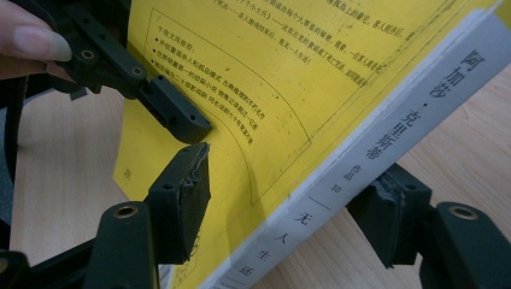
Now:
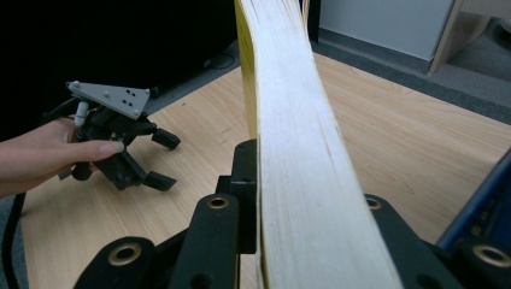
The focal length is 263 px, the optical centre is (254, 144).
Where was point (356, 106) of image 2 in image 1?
hidden
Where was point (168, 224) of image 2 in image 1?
hidden
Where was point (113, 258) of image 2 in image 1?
on the gripper
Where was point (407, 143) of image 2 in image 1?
out of view
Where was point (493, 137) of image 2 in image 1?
out of view
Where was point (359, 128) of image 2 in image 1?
[489, 89]
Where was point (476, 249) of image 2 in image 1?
on the gripper
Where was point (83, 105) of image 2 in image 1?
out of view
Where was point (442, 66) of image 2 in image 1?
out of view
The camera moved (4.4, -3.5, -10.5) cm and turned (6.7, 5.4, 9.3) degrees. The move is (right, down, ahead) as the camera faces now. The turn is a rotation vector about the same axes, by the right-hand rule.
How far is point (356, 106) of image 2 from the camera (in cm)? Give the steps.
In image 1: hidden, so can't triangulate
Depth by eye ≈ 43.3 cm
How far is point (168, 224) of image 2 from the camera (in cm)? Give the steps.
In image 1: hidden, so can't triangulate
Depth by eye ≈ 33.3 cm
